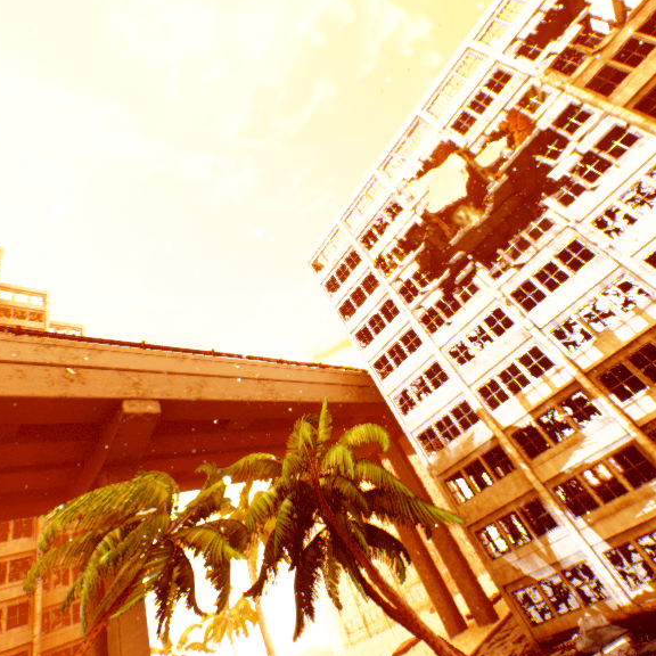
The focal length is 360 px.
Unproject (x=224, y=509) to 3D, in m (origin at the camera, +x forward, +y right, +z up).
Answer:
(25.03, -7.10, -12.57)

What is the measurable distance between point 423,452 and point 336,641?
63.9 metres

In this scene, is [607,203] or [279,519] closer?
[279,519]

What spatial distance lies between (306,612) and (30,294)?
48.7 meters

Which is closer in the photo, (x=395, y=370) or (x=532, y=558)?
(x=532, y=558)

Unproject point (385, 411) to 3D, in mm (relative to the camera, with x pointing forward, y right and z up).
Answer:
(32755, 5215, -7586)

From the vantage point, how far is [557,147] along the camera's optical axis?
910 inches

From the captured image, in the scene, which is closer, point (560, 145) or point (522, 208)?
point (560, 145)

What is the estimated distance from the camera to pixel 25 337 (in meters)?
15.8

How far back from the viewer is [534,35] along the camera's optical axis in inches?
881

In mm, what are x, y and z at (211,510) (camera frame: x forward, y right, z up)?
(11181, -3592, -5651)

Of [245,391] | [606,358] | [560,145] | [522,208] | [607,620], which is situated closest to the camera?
[607,620]

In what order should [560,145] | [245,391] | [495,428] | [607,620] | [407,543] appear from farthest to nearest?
[407,543] → [560,145] → [245,391] → [495,428] → [607,620]

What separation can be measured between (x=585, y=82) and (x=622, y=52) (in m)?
2.96

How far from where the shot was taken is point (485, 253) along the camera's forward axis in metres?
29.2

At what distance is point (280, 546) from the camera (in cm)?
1268

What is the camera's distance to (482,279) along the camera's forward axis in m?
22.1

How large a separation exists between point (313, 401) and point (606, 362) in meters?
16.7

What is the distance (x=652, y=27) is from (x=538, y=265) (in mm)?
13917

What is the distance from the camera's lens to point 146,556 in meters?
12.1

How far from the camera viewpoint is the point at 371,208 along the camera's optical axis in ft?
96.3

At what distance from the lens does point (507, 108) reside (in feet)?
74.6

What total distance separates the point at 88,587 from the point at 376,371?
20499mm
